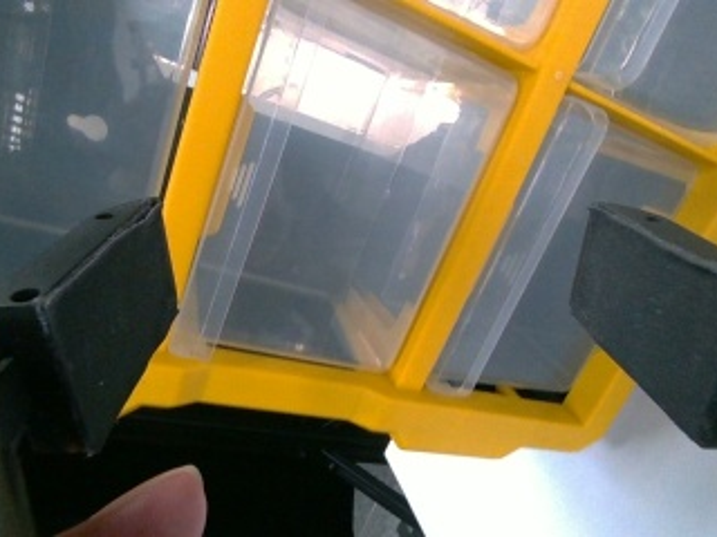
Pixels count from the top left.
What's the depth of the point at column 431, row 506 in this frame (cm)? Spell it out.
thirty-three centimetres
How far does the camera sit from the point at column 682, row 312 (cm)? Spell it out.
eight centimetres
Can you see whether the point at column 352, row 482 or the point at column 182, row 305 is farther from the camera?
the point at column 352, row 482
